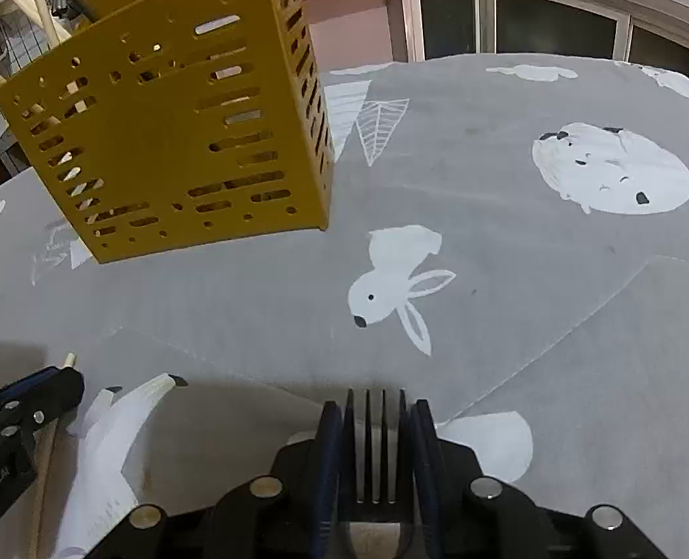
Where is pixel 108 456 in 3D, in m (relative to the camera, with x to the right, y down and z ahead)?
(-0.098, 0.069, 0.132)

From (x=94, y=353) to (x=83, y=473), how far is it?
0.203 ft

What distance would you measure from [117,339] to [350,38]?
116.6 centimetres

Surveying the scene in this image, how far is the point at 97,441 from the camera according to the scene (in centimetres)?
13.7

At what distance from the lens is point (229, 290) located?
0.179m

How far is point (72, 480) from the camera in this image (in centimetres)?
12.6

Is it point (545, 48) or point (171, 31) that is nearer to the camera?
point (171, 31)

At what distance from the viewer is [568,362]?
0.414 feet

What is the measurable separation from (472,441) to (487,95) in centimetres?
24.1

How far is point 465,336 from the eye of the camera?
0.142 meters

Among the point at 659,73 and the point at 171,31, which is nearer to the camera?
the point at 171,31

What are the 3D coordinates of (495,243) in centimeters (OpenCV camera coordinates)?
(6.6, -1.7, 16.8)

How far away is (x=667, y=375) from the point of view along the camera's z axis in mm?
112

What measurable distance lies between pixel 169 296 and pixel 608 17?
1192 mm

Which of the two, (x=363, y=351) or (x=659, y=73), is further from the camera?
(x=659, y=73)

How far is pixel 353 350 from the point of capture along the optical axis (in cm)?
14.7

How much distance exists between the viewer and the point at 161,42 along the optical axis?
127 mm
